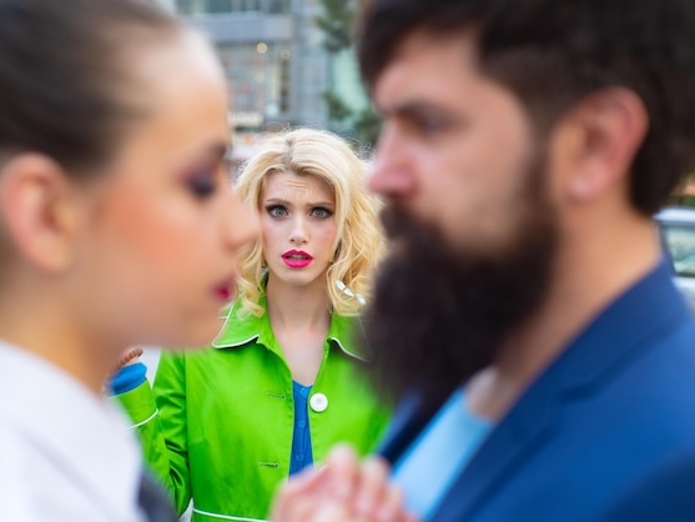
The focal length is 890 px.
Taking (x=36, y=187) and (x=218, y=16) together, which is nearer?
(x=36, y=187)

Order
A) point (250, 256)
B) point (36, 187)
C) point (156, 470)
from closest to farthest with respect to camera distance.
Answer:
point (36, 187) → point (156, 470) → point (250, 256)

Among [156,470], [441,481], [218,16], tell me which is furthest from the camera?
[218,16]

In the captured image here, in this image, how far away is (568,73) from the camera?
117 cm

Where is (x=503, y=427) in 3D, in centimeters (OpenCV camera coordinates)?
(21, 22, 119)

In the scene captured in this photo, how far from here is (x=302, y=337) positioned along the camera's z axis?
289cm

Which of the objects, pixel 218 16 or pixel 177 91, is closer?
pixel 177 91

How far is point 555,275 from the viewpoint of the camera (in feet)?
4.05

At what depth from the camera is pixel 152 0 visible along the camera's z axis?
118 centimetres

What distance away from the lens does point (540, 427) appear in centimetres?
115

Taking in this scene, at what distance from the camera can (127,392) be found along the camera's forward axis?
95.5 inches

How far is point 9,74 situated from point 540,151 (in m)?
0.67

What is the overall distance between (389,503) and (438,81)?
1.86 feet

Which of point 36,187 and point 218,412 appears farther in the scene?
point 218,412

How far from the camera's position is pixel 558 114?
1.19 metres

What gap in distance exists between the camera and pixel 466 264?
1226 millimetres

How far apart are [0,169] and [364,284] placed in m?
2.11

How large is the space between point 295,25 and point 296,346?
3851cm

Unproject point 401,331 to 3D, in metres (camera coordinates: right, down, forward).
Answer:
(0.08, 0.11, 1.33)

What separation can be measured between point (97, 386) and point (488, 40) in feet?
2.25

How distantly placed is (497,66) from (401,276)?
0.32 meters

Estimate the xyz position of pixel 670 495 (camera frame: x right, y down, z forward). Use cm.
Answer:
(36, 26, 100)

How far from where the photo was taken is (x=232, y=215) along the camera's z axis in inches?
45.2
